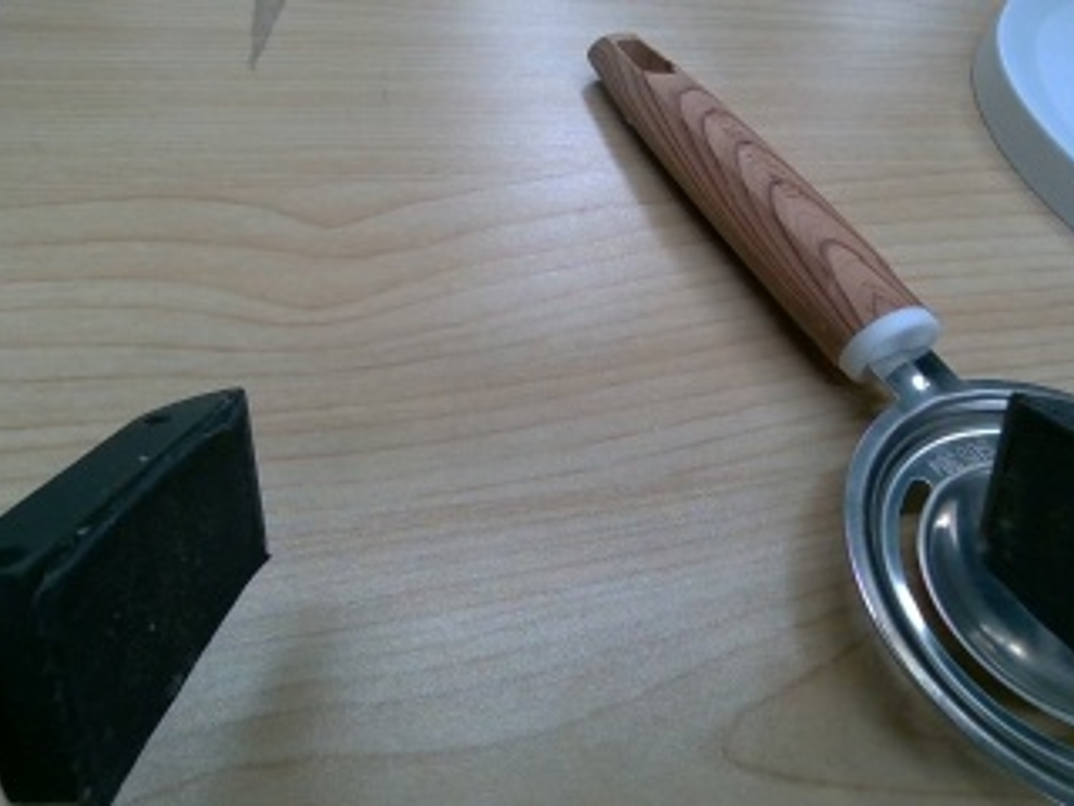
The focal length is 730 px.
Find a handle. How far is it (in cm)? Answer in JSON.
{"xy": [827, 277], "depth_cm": 13.6}
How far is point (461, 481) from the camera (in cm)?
12.5
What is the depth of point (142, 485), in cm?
6.5
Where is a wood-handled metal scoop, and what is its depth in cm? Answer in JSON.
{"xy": [1001, 676], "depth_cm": 10.4}
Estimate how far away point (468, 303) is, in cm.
14.9
